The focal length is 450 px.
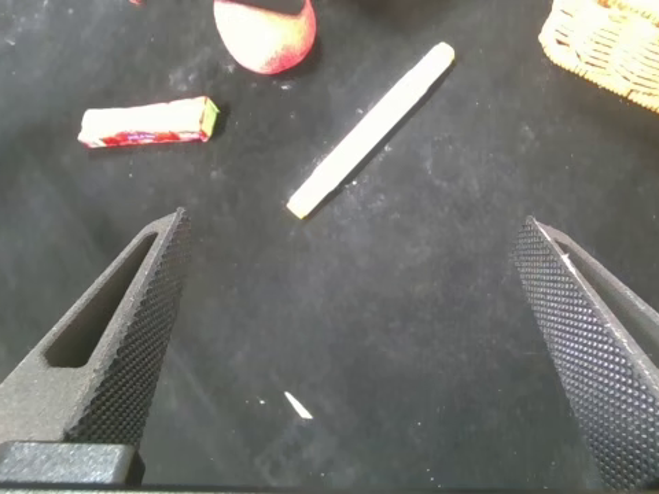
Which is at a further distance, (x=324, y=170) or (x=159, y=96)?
(x=159, y=96)

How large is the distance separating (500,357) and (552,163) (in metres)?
0.121

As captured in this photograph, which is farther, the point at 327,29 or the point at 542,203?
the point at 327,29

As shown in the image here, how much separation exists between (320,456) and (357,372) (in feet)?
0.178

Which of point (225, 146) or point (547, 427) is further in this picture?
point (225, 146)

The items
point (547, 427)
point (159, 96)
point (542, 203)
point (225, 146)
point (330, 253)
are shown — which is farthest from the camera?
point (159, 96)

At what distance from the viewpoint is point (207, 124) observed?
34.8 centimetres

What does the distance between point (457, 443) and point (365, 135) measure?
202 mm

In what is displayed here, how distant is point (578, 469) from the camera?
226mm

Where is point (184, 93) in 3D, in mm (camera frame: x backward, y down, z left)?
(-377, -130, 123)

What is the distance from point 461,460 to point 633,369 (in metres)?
0.186

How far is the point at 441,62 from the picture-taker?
0.999 ft

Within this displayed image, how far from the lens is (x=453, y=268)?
27.2 cm

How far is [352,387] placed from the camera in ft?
0.888

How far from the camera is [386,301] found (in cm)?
27.9

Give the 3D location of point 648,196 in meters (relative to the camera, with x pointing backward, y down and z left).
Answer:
(-0.251, -0.028, -0.179)

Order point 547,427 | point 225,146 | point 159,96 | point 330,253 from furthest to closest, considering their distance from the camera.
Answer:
point 159,96 → point 225,146 → point 330,253 → point 547,427

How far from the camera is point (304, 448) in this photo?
269 millimetres

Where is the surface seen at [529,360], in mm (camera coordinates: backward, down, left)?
(-246, 62, -110)

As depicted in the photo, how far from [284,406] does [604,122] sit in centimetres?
26.1

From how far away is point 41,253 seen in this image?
1.239 feet

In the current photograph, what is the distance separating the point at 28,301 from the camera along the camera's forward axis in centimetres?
36.8

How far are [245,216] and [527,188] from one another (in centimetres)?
19.0
